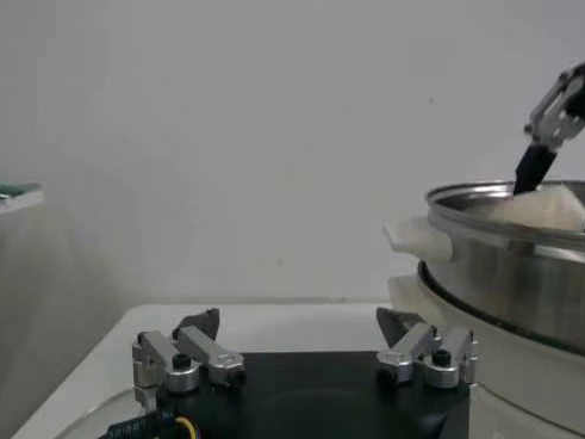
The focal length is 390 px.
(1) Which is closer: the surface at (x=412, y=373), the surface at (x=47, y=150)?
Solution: the surface at (x=412, y=373)
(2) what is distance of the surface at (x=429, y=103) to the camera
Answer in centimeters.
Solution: 61.5 centimeters
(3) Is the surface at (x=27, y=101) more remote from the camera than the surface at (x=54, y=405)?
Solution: yes
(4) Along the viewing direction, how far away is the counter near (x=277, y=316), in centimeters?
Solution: 61.3 centimeters
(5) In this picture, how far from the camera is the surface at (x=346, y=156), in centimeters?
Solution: 63.0 centimeters
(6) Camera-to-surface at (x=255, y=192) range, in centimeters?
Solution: 63.9 centimeters
